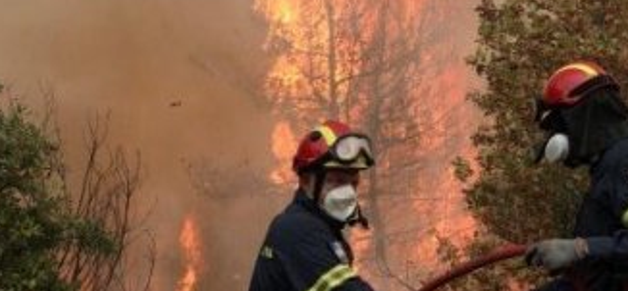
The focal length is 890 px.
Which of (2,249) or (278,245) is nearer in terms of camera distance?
(278,245)

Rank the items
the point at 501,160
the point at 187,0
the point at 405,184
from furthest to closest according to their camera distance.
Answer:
the point at 187,0, the point at 405,184, the point at 501,160

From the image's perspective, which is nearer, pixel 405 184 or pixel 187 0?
pixel 405 184

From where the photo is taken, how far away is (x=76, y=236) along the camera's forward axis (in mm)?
7112

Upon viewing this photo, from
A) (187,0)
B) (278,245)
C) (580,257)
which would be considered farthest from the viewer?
(187,0)

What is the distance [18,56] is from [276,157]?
855 cm

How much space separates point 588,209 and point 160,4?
30785 mm

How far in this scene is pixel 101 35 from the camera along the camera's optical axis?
31687mm

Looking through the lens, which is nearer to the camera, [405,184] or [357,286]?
[357,286]

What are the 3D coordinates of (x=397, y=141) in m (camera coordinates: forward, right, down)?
(27.83, 2.64, -0.12)

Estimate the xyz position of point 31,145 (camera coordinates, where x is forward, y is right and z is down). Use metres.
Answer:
(6.67, -2.01, 0.01)

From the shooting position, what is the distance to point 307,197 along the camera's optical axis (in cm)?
393

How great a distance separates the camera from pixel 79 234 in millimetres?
7141

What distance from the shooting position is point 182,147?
31.3m

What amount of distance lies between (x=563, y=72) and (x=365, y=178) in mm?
23640

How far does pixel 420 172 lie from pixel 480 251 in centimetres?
2187

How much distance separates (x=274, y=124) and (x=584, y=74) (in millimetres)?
27622

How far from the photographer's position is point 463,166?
6.42 meters

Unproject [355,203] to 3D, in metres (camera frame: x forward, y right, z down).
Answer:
(3.95, 0.19, 0.26)

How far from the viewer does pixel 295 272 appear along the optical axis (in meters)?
3.60

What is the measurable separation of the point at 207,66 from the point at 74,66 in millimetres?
4538

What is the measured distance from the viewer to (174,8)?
33.1 meters

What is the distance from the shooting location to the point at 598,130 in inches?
136
